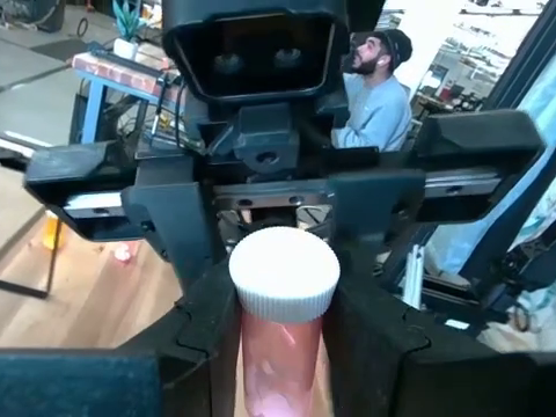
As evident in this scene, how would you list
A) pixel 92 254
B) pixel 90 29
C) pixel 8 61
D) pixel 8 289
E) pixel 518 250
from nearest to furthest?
pixel 8 289, pixel 92 254, pixel 518 250, pixel 8 61, pixel 90 29

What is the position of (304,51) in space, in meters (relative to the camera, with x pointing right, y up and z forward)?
(0.008, 0.051, 0.124)

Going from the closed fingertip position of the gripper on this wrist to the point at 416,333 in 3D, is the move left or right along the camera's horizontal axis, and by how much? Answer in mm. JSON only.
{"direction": "right", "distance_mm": 22}

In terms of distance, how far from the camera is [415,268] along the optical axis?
66.1cm

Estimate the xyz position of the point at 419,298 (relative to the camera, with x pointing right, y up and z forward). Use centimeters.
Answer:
(24.0, -15.3, 65.4)

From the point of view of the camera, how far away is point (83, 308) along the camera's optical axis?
1.355 ft

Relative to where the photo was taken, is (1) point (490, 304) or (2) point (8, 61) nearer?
(1) point (490, 304)

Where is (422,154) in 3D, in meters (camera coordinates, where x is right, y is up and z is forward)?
(0.057, 0.021, 0.154)

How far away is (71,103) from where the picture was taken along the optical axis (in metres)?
3.010

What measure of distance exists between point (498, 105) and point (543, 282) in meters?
0.365

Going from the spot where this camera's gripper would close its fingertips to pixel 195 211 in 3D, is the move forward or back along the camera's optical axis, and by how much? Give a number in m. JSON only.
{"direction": "forward", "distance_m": 0.039}

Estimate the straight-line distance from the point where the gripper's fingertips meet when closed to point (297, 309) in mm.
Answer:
24

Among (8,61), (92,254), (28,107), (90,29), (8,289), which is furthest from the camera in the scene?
(90,29)

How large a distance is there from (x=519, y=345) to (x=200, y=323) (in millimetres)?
2729

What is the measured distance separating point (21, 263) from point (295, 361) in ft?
1.516

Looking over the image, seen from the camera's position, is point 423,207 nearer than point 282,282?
No

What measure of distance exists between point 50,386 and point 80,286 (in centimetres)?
46.8

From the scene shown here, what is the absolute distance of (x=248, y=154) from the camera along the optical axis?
0.476 ft

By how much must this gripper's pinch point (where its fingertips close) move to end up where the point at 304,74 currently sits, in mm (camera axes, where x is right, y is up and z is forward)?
(7, 67, 24)

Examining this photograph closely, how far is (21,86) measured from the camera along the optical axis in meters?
2.955

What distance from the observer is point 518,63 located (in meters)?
0.547

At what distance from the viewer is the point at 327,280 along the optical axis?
0.089m

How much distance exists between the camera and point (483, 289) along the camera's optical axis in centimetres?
78.5

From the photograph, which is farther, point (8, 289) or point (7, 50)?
point (7, 50)

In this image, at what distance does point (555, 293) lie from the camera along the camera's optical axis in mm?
2323

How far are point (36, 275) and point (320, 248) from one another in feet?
1.481

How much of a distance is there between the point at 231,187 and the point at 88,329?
1.089ft
